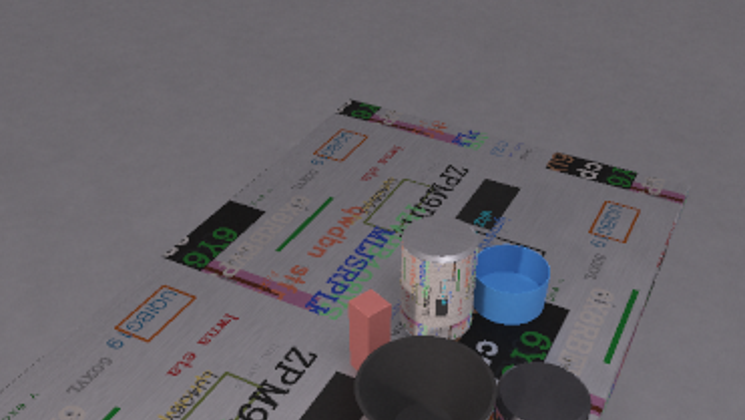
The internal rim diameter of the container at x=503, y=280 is 0.08 metres.
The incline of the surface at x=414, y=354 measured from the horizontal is 61 deg.
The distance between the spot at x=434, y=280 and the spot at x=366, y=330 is 0.08 metres.
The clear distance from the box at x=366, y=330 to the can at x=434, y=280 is 0.04 metres.
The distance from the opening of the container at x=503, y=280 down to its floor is 0.04 metres.
